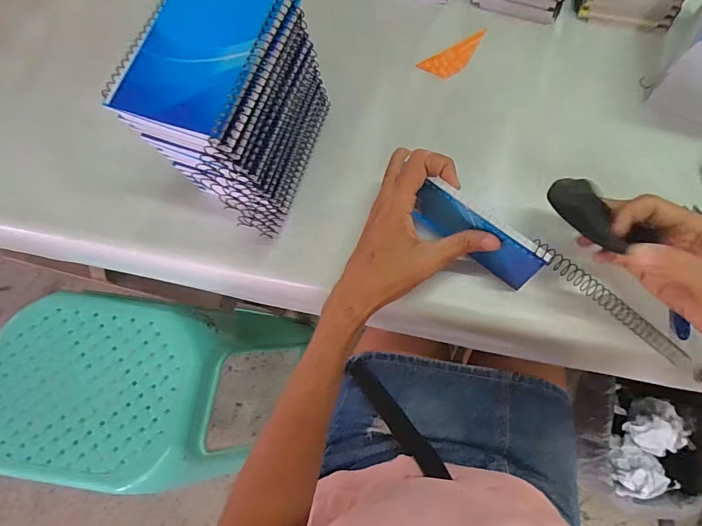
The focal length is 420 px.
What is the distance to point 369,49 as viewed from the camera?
1.417 ft

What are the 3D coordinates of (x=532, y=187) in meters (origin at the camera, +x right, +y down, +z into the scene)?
(0.175, -0.072, 0.386)

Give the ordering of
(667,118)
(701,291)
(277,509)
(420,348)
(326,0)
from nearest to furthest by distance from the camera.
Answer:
1. (701,291)
2. (277,509)
3. (667,118)
4. (326,0)
5. (420,348)

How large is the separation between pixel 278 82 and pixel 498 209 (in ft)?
0.719

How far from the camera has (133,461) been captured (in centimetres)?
61.0

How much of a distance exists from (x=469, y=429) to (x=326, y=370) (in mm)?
255

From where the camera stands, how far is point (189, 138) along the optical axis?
0.289 m

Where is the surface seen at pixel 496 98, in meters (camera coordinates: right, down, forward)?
(0.150, -0.169, 0.415)

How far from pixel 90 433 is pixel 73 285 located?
76.7cm

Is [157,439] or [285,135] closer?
[285,135]

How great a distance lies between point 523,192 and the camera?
38.5cm

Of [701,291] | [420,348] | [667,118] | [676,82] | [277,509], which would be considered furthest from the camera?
[420,348]

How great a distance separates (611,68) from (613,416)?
621 mm

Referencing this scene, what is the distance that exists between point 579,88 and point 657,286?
224mm

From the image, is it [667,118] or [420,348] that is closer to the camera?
[667,118]

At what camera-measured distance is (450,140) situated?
406 millimetres

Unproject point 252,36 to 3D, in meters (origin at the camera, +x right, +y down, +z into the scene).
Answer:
(-0.067, -0.157, 0.297)

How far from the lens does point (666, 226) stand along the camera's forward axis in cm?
27.6

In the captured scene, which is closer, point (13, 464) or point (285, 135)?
point (285, 135)

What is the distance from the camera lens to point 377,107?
0.418 metres

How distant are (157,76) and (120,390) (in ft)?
1.623

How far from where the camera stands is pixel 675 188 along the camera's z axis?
0.367 m

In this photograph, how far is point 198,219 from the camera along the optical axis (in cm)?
39.6
